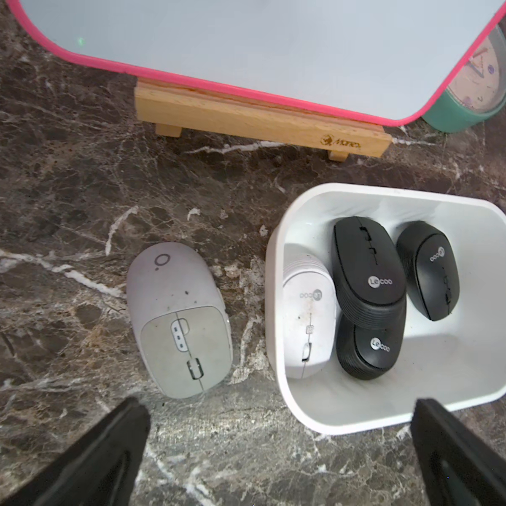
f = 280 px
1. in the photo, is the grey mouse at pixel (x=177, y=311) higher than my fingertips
Yes.
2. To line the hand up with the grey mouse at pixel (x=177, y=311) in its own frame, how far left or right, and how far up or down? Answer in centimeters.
The in-plane displacement from the gripper axis to the grey mouse at pixel (x=177, y=311) amounts to 6.8 cm to the left and 3.0 cm down.
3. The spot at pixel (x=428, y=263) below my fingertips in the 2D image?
No.
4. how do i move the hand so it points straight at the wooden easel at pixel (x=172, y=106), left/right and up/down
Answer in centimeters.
Needs 6.7 cm to the left and 8.4 cm up to point at the wooden easel.
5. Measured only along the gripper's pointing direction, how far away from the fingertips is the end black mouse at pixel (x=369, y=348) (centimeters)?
Still 11.9 cm.
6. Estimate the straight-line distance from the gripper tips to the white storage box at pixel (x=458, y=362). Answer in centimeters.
roughly 27.7 cm
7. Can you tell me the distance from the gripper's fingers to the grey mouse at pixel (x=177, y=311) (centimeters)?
The grey mouse at pixel (x=177, y=311) is 11.6 cm away.
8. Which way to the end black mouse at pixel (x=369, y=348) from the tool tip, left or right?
It's right for the end black mouse at pixel (x=369, y=348).
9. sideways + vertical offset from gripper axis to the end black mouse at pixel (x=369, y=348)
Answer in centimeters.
In the gripper's frame, pointing the fingers straight at the end black mouse at pixel (x=369, y=348) calls for a shift of 7.7 cm to the right and 9.1 cm down.
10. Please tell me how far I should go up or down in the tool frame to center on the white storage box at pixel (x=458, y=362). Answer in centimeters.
The TCP, moving up or down in gripper coordinates to center on the white storage box at pixel (x=458, y=362), needs to go 14.0 cm down.
